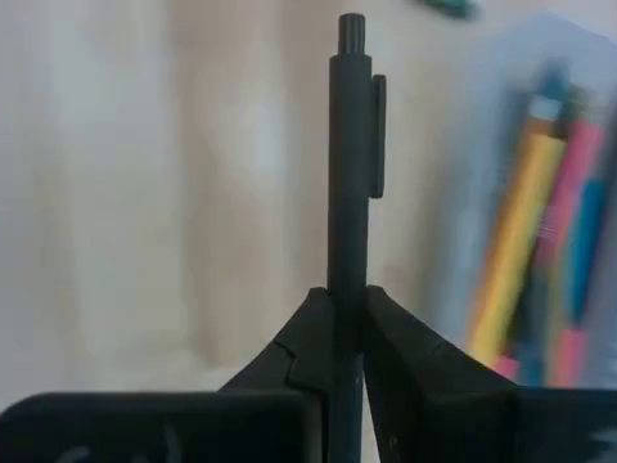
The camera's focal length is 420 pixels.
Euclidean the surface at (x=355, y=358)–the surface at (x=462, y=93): 17.5 cm
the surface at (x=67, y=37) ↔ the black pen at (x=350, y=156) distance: 12.3 cm
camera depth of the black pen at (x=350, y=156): 9.0 cm
